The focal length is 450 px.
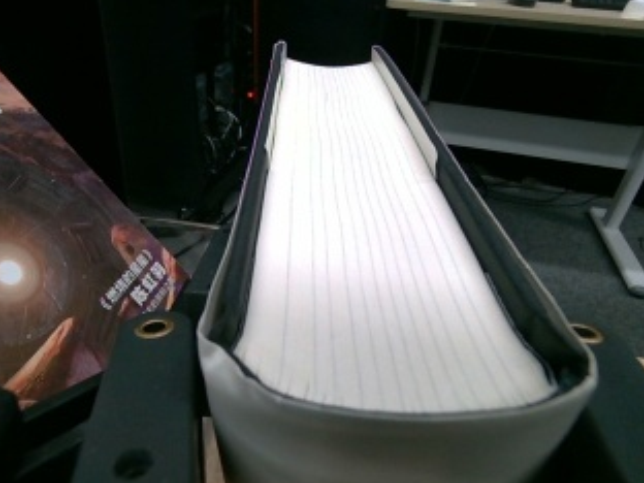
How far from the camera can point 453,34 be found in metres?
1.544

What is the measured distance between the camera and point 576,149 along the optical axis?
158.9cm

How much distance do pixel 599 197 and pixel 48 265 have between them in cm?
215.6

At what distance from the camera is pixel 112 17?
1069mm

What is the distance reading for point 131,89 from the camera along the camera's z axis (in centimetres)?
120.3

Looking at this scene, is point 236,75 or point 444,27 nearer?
point 444,27

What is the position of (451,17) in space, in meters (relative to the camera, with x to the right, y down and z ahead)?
(0.311, -0.541, 1.089)

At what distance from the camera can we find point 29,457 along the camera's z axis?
61mm

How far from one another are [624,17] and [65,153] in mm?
1243

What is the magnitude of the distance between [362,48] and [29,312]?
1.373m

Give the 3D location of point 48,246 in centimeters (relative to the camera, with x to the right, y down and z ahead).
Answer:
(-10.6, 0.2, 16.8)

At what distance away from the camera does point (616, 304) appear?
54.88 inches

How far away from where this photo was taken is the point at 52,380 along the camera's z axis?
154 millimetres

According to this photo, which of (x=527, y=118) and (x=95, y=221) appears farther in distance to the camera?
(x=527, y=118)

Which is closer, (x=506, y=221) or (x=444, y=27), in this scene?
(x=444, y=27)

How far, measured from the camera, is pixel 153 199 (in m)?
1.504

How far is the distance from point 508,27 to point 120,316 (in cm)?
168.4

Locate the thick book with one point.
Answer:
(372, 250)
